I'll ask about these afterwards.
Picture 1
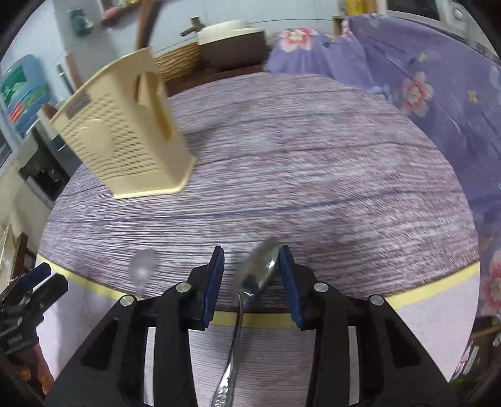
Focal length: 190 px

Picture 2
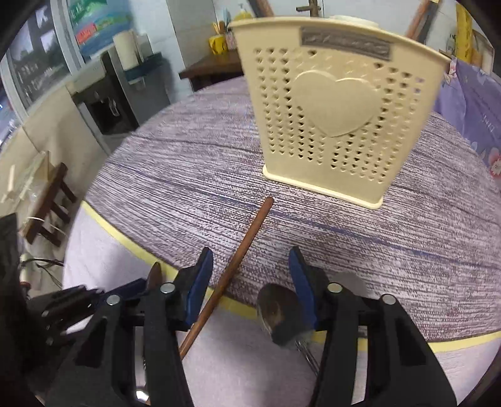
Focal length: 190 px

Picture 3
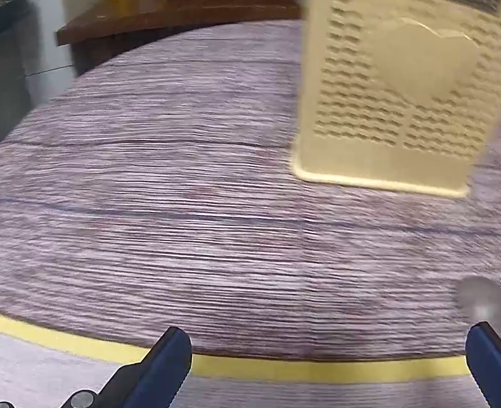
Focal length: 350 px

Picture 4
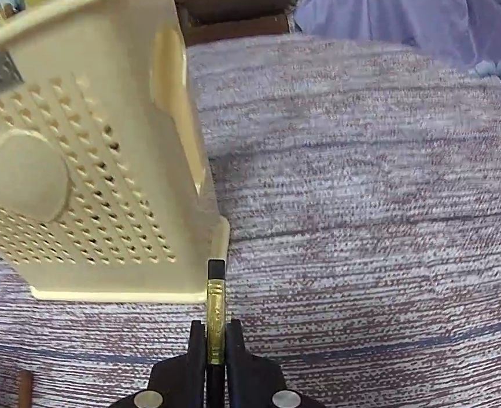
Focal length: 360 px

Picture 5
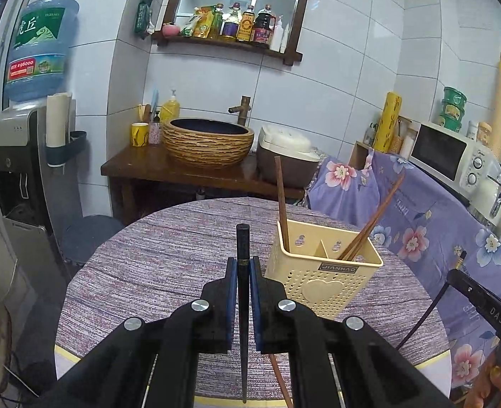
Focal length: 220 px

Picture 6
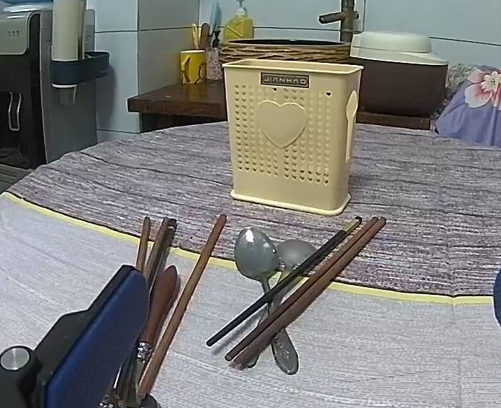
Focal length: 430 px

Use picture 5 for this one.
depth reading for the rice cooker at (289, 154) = 0.72 m
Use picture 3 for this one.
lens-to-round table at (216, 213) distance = 0.21 m
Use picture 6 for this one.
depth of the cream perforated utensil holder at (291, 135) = 0.44 m
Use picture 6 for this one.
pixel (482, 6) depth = 1.13 m
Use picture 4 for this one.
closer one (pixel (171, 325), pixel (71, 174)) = pixel (71, 174)
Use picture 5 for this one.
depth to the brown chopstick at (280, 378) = 0.22 m
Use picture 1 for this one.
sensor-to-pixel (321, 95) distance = 0.28 m
